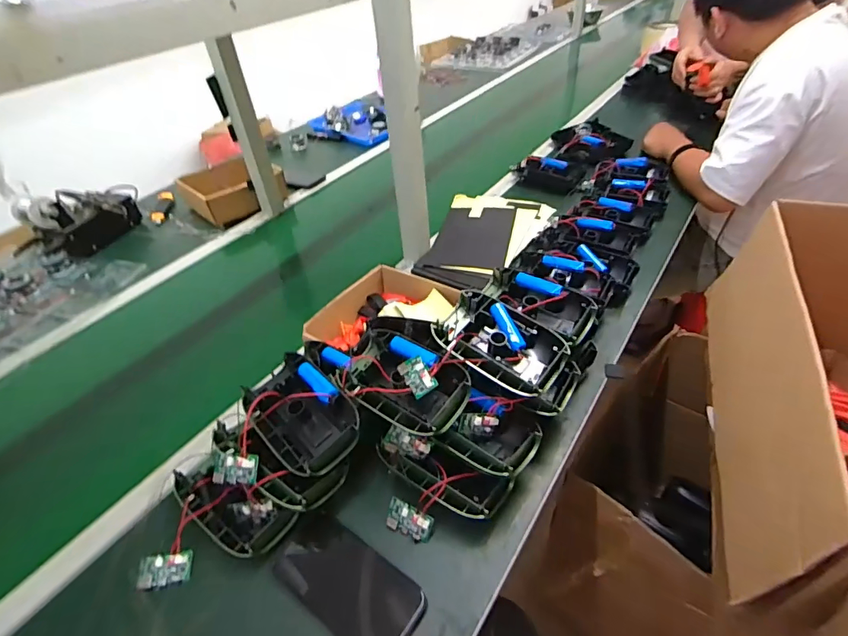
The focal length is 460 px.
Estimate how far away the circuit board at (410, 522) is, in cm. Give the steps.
Edges: (387, 510), (431, 534)
True size ≈ 5.7 cm
Apparent size = sqrt((431 - 387)^2 + (534 - 510)^2) = 50 px
Distance = focal length * true size / apparent size = 460 * 5.7 / 50 = 52.4 cm
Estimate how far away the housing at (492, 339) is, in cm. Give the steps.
Edges: (433, 324), (546, 390)
True size ≈ 16.3 cm
Apparent size = sqrt((546 - 433)^2 + (390 - 324)^2) = 131 px
Distance = focal length * true size / apparent size = 460 * 16.3 / 131 = 57.2 cm
